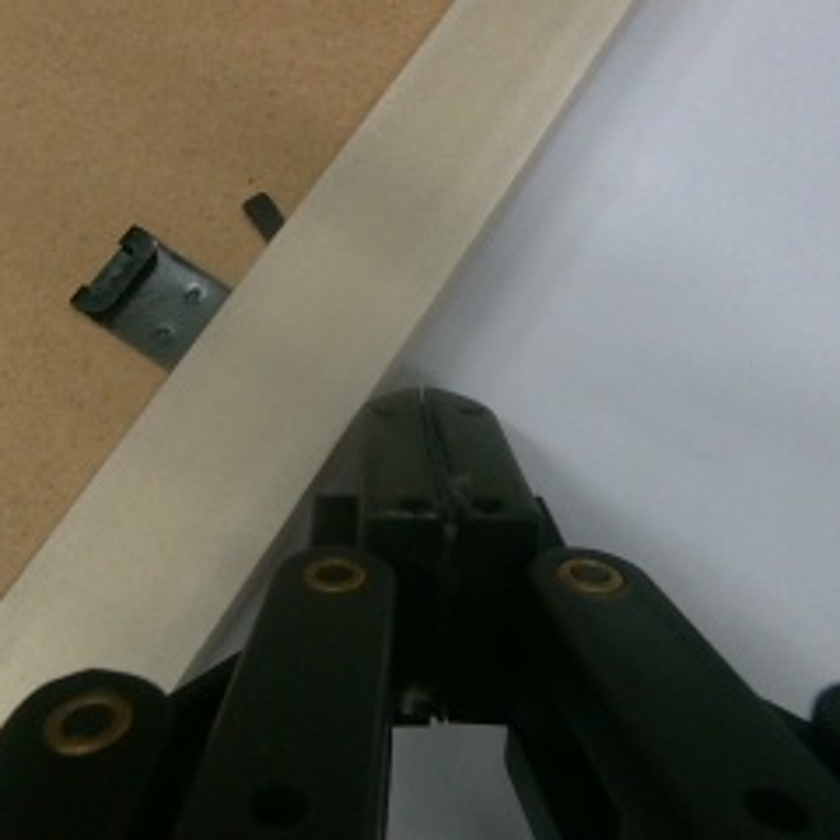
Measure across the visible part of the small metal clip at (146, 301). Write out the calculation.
Actual span ≈ 1.8 cm
Edge pixels: (122, 336), (178, 256)
Span in pixels = √((178 − 122)² + (336 − 256)²) = 98 px
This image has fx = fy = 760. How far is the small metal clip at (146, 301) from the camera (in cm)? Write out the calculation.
Distance = focal length × actual span / span in pixels = 760 × 1.8 / 98 = 14.0 cm
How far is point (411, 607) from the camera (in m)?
0.078
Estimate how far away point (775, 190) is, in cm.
13.6
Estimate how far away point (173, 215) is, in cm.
14.5
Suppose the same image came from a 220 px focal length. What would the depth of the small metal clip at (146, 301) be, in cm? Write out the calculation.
Distance = focal length × actual span / span in pixels = 220 × 1.8 / 98 = 4.0 cm
